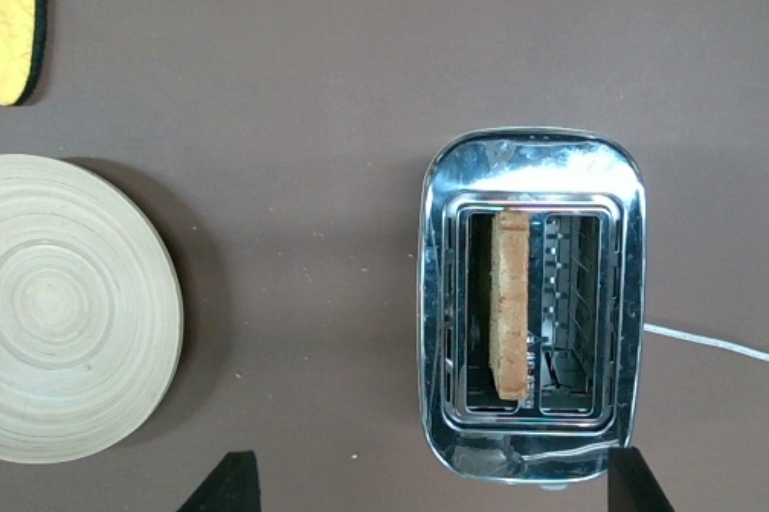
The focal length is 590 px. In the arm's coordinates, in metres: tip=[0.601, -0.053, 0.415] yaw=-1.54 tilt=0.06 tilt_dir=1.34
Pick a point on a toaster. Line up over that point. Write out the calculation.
Toaster: at (629, 320)
Spot straight below the gripper: (474, 293)
Offset right in the picture ≈ 0.107 m
Offset up in the picture ≈ -0.017 m
Picture right, in the arm's axes = (cos(yaw), sin(yaw)) = (cos(-1.54), sin(-1.54)) = (0.031, -1.000)
Picture up, in the arm's axes = (-sin(yaw), cos(yaw)) = (1.000, 0.031)
Move = offset right × picture right + offset up × picture up = 0.107 × (0.031, -1.000) + (-0.017) × (1.000, 0.031) = (-0.014, -0.108) m
Target = tip + move = (0.601, -0.053) + (-0.014, -0.108) = (0.587, -0.161) m
Distance to move = √((-0.014)² + (-0.108)²) = 0.109 m
Already lined up (within 0.02 m)? 0.109 ≥ 0.02, so no
